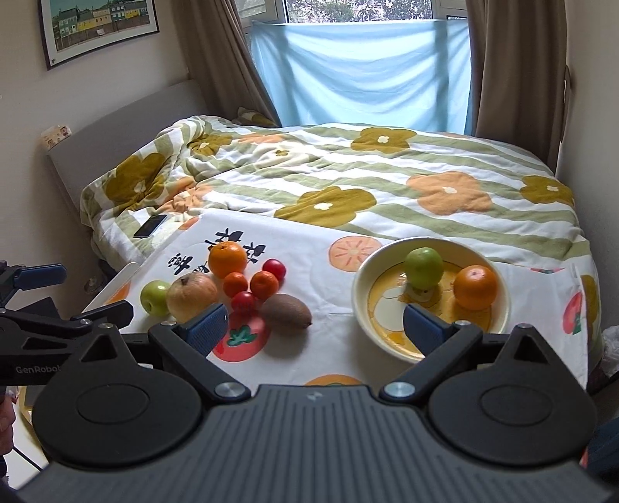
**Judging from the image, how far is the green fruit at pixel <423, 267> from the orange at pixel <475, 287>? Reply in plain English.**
The 3D distance between the green fruit at pixel <423, 267> and the orange at pixel <475, 287> comes to 0.070 m.

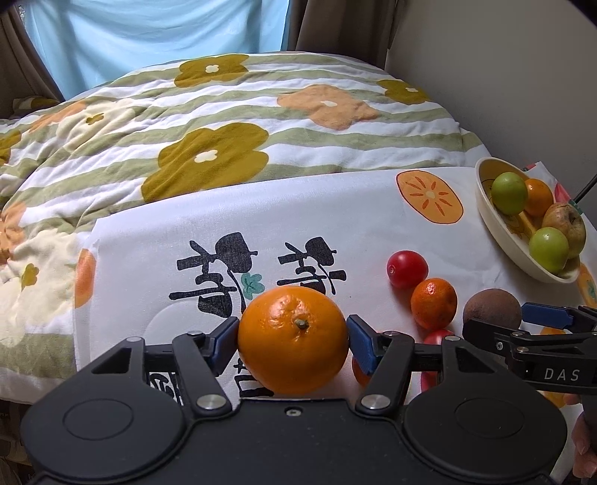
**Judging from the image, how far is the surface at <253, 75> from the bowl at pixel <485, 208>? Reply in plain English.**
The 3D distance between the surface at <253, 75> and the bowl at pixel <485, 208> comes to 0.853 m.

